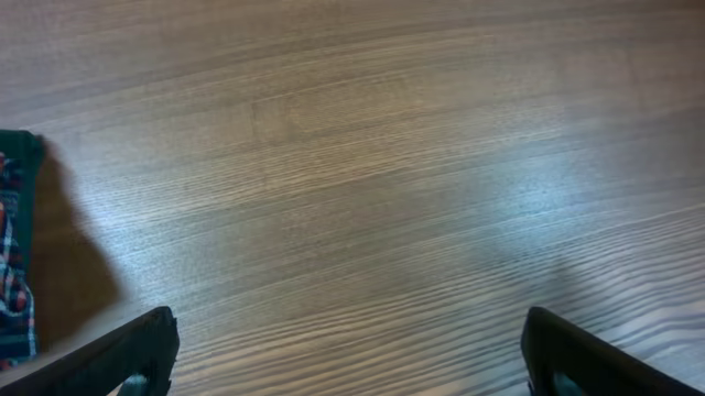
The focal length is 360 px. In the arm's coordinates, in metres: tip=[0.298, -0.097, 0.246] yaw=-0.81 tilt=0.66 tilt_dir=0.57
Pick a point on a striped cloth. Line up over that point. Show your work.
Striped cloth: at (18, 296)
Going straight down, the gripper lands at: (313, 284)
Offset right in the picture ≈ -0.238 m
Offset up in the picture ≈ -0.009 m
Picture right, in the arm's axes = (cos(yaw), sin(yaw)) = (cos(-0.81), sin(-0.81)) = (0.689, -0.724)
Picture up, in the arm's axes = (-sin(yaw), cos(yaw)) = (0.724, 0.689)
Move = offset right * picture right + offset up * picture up = -0.238 * (0.689, -0.724) + (-0.009) * (0.724, 0.689) = (-0.170, 0.166) m
New position = tip + move = (0.298, -0.097) + (-0.170, 0.166) = (0.128, 0.069) m
Length of the move = sqrt((-0.170)^2 + 0.166^2) = 0.238 m
Lined up before the move (within 0.02 m)? 0.238 >= 0.02, so no
